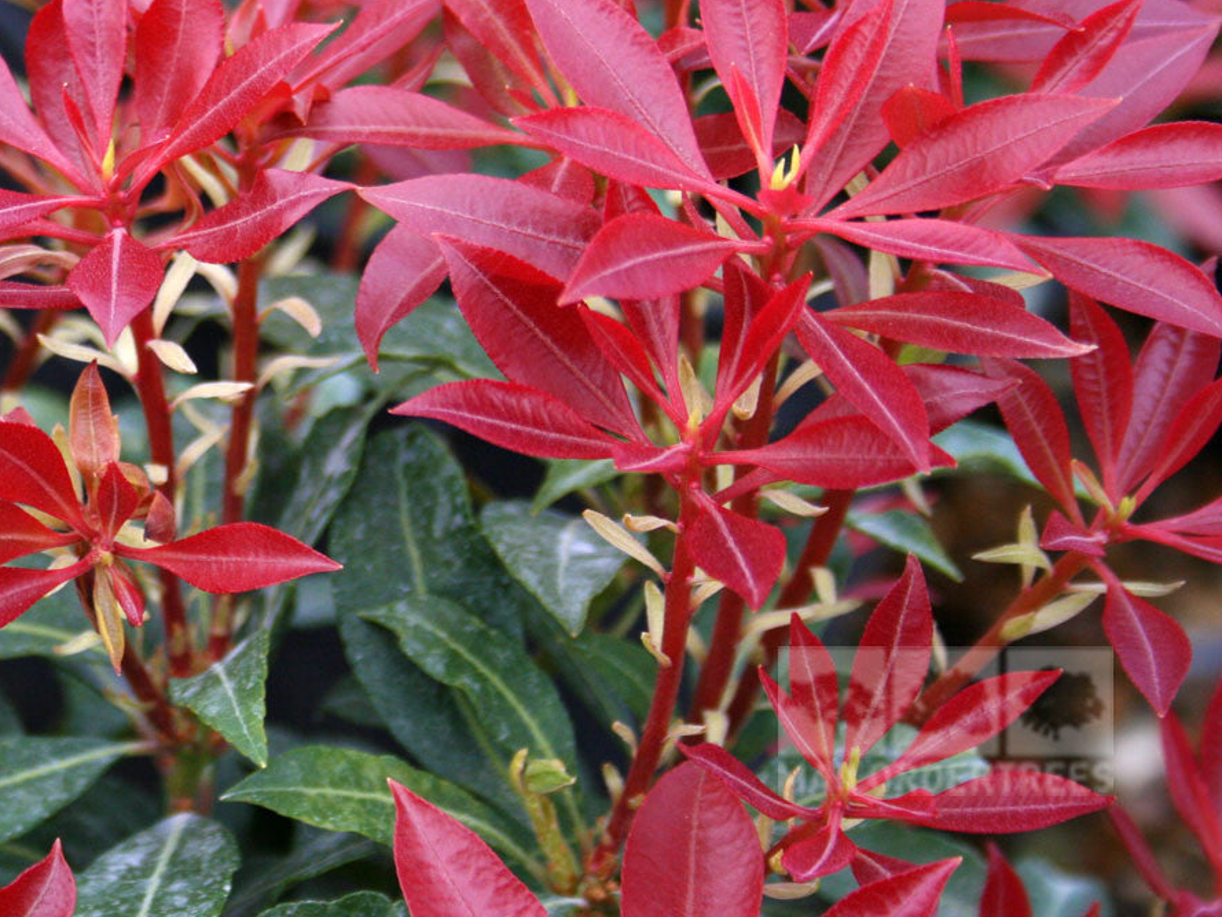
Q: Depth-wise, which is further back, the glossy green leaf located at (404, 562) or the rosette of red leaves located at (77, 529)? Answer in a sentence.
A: That's the glossy green leaf.
